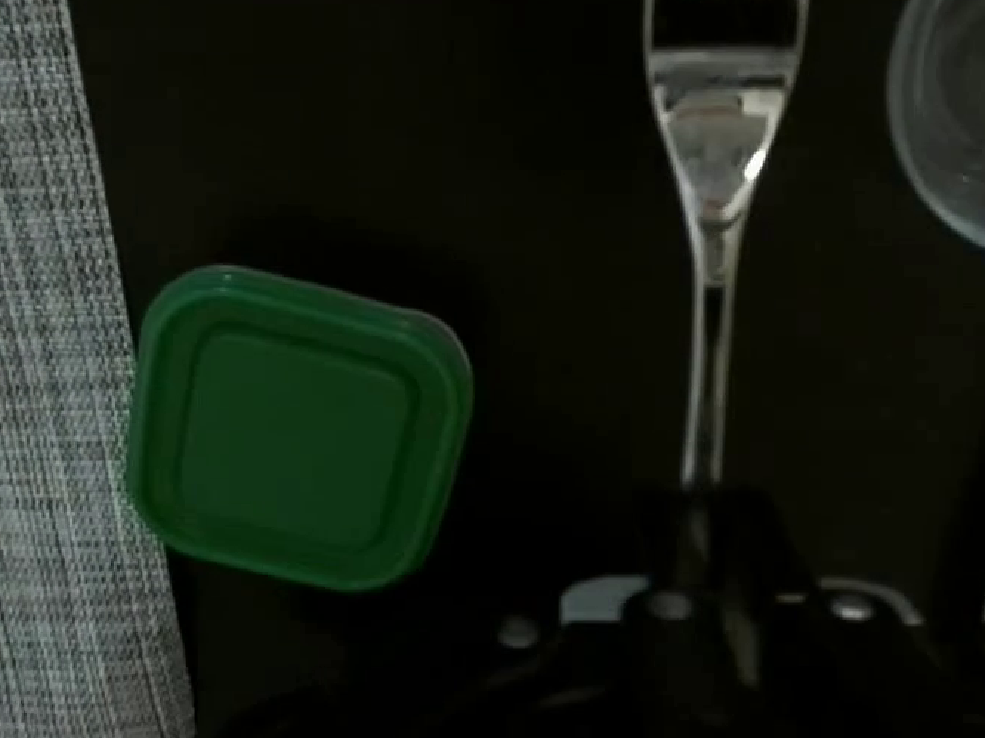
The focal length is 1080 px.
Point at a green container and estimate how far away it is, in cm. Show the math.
Pixel: (302, 380)
Edge pixels: (135, 391), (455, 471)
Apparent size = sqrt((455 - 135)^2 + (471 - 391)^2) = 330 px
Real size: about 8.9 cm
Depth = focal length * real size / apparent size = 1080 * 8.9 / 330 = 29.1 cm
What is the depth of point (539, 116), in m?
0.29
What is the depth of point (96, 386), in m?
0.33
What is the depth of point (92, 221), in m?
0.31
